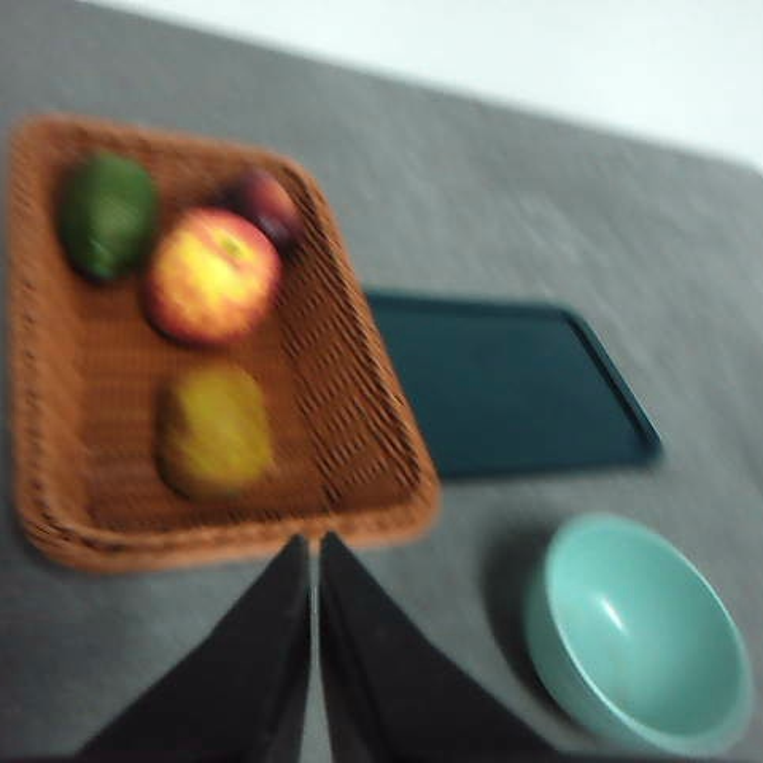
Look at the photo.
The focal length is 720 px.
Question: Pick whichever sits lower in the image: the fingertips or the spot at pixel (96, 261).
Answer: The fingertips are lower in the image.

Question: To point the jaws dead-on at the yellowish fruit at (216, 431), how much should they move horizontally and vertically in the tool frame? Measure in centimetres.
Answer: The in-plane displacement from the gripper axis to the yellowish fruit at (216, 431) amounts to 4.8 cm left and 7.0 cm down.

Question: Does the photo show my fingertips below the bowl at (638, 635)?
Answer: No.

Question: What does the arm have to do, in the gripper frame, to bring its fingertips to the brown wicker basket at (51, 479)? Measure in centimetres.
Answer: Move the gripper 10.6 cm left, 6.6 cm down and 15.1 cm forward.

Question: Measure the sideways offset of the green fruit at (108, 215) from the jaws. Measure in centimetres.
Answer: Approximately 11.5 cm left.

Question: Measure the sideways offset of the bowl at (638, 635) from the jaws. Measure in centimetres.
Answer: Approximately 18.7 cm right.

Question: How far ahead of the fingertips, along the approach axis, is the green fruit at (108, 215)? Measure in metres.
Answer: Roughly 0.300 m.

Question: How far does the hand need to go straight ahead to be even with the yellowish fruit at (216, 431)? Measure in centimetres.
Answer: 20.5 cm along the approach axis.

